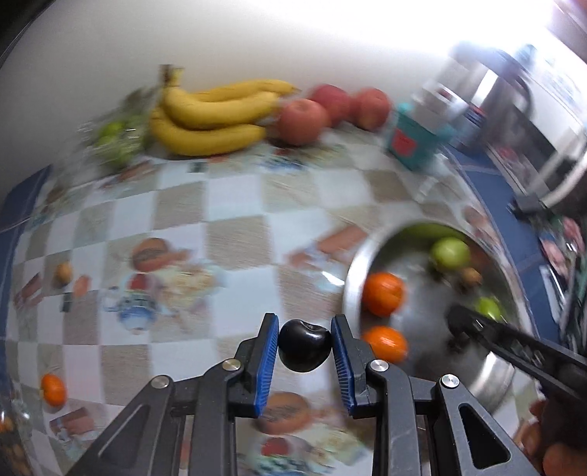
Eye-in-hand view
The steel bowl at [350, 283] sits 19.5 cm from the camera.
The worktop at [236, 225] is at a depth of 25.1 cm.
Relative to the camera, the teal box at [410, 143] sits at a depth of 30.4 cm.
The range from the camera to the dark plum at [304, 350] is 10.4 cm.
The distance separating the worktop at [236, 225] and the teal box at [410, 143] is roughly 27.2 cm.
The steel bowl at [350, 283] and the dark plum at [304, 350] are 10.2 cm apart.
